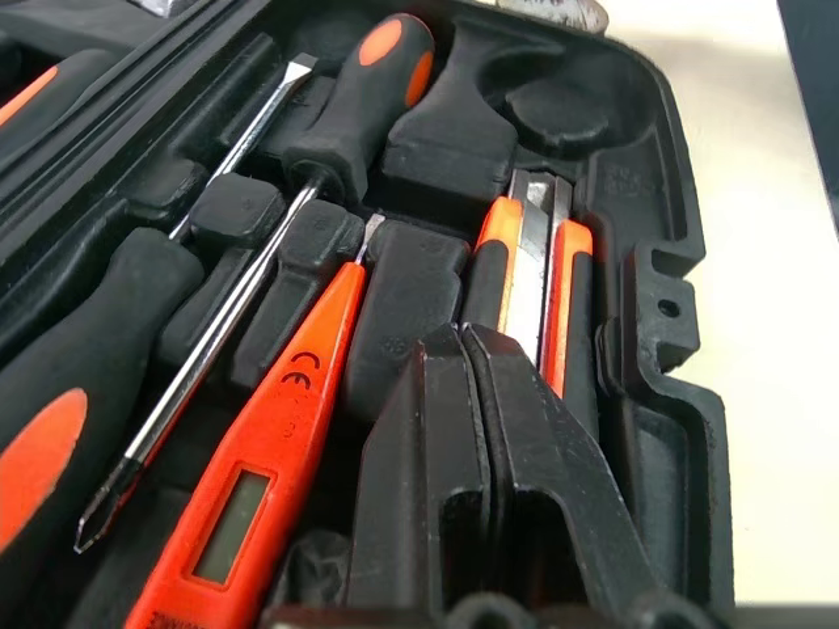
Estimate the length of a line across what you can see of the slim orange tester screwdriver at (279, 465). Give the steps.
Actual size ≈ 1.7 cm
Opposite edges: (223, 436), (311, 482)
Size in the image = √((311 − 223)² + (482 − 436)²) = 99 px
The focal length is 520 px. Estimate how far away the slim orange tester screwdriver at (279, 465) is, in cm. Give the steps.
Distance = focal length × actual size ÷ size in the image = 520 × 1.7 ÷ 99 = 8.9 cm
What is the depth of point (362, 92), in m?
0.147
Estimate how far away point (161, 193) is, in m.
0.119
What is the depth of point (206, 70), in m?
0.141
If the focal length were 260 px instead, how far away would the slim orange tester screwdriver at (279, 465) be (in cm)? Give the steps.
Distance = focal length × actual size ÷ size in the image = 260 × 1.7 ÷ 99 = 4.5 cm
